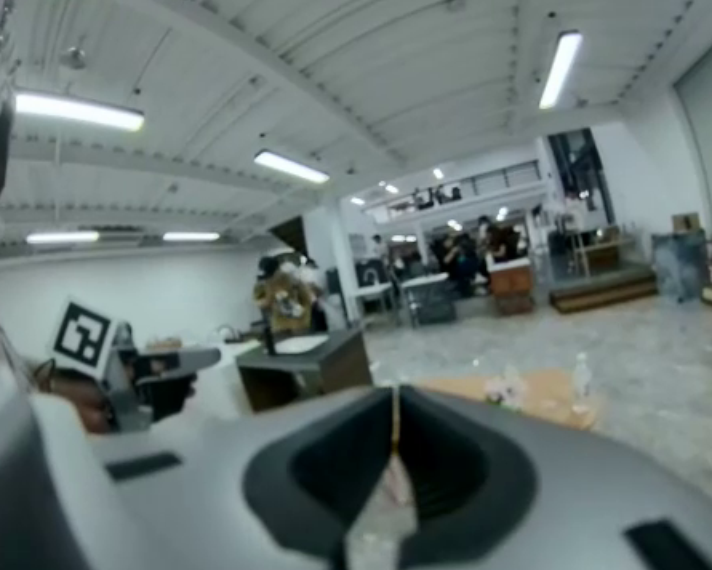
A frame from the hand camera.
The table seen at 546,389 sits 0.80 m from the camera.
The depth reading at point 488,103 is 2.26 m.
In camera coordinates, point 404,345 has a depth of 3.27 m.
